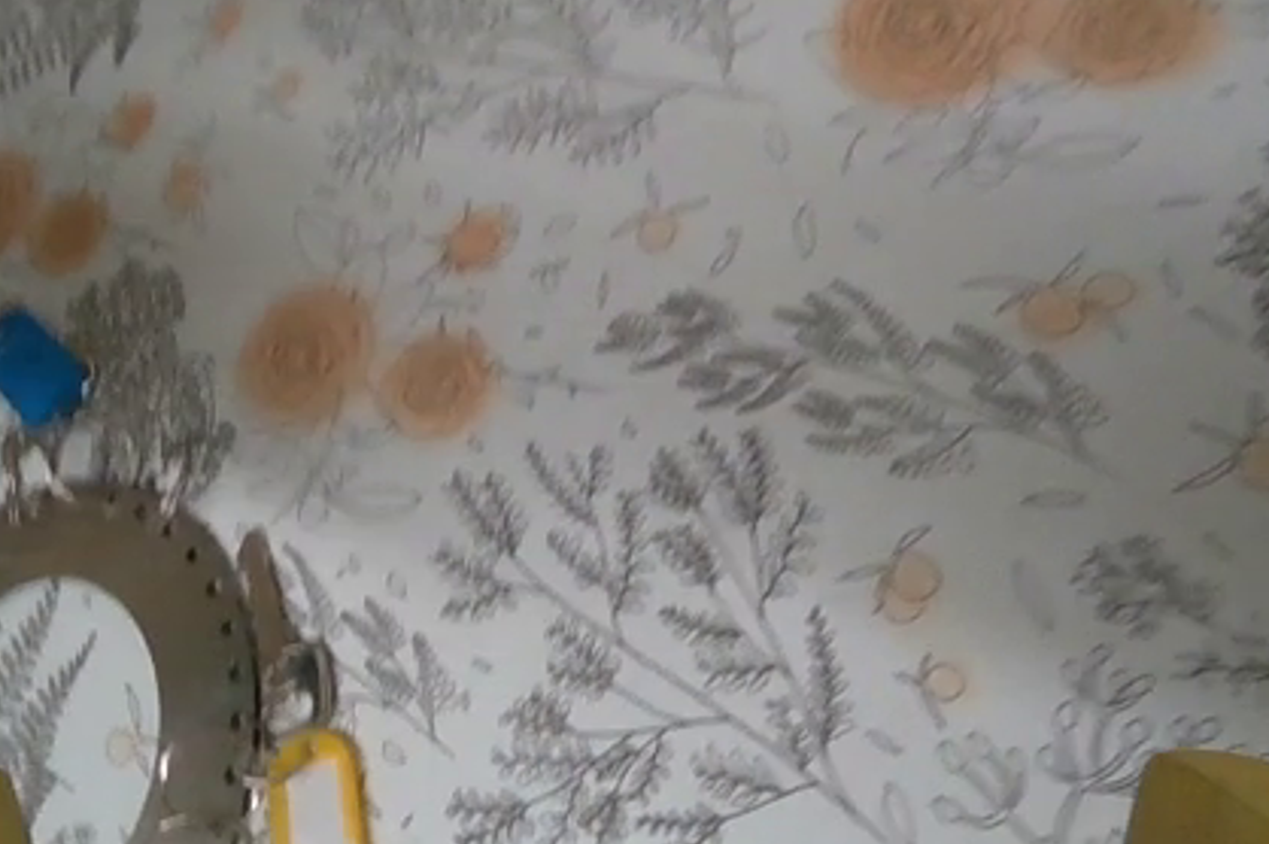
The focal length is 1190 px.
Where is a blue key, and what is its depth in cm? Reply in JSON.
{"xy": [25, 362], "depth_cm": 33.7}
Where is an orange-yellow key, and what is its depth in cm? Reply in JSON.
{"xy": [317, 787], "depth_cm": 26.0}
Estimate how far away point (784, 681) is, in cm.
23.2
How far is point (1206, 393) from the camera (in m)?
0.22
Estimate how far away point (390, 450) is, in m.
0.29
